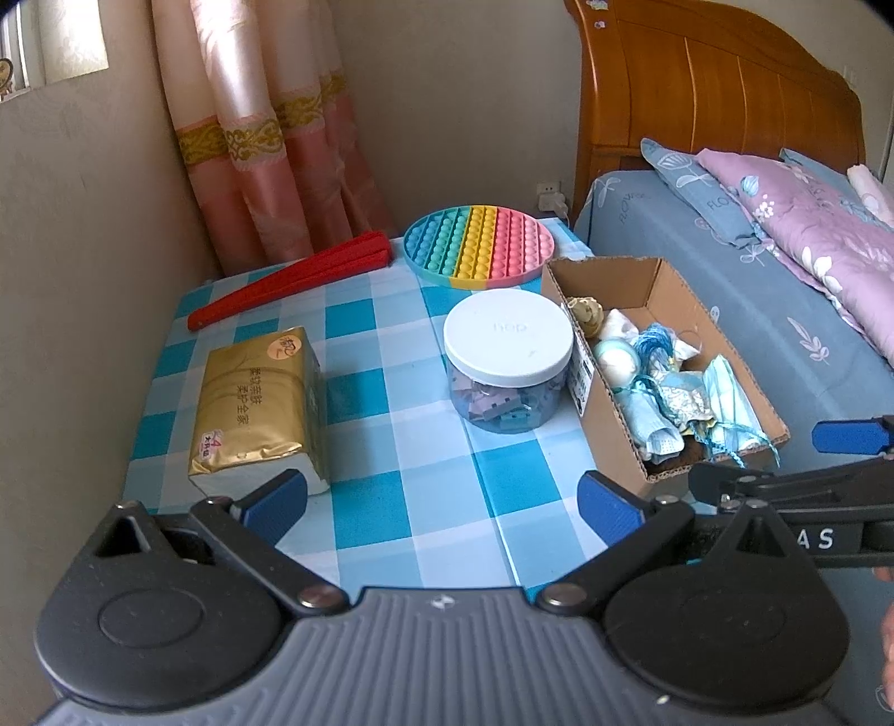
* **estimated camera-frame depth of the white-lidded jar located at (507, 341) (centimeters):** 30.0
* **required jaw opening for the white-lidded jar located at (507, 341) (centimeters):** 8.6
